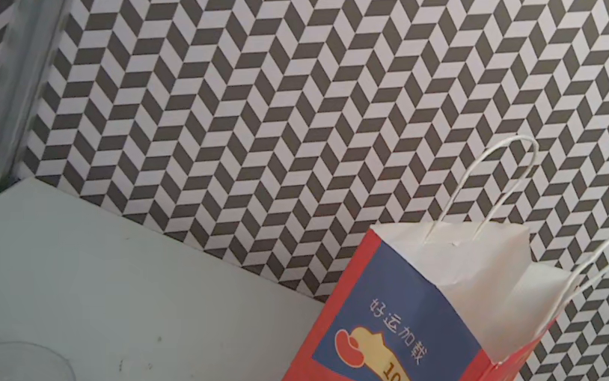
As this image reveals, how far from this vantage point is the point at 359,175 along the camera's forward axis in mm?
588

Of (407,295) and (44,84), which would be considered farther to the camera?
(44,84)

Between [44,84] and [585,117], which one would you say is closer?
[585,117]

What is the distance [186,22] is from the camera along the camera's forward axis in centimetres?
54.2

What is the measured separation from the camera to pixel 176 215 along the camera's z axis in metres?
0.645

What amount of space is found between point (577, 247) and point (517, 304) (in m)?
0.283

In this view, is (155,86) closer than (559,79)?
No

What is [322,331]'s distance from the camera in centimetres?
33.8

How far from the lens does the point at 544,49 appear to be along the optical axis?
0.489 metres

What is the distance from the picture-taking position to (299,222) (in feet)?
2.058

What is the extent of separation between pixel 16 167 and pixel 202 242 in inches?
7.96

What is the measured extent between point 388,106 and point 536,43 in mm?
174

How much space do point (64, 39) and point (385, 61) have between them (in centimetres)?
32.2

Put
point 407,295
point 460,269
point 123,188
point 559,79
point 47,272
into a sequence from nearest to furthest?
point 407,295 < point 460,269 < point 559,79 < point 47,272 < point 123,188

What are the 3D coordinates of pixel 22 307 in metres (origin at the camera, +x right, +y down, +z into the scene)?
(-0.225, 0.088, 0.513)

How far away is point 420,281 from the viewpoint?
0.966ft

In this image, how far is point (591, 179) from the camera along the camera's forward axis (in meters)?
0.548

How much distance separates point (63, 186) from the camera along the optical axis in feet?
2.128

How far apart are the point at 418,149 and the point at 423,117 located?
0.037 m

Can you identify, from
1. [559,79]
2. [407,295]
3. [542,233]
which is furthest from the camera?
[542,233]

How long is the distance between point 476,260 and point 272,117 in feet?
0.915

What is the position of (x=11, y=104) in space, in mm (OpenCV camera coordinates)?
(-275, -83, 582)

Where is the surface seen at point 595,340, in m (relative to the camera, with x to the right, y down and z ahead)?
(0.402, 0.198, 0.649)
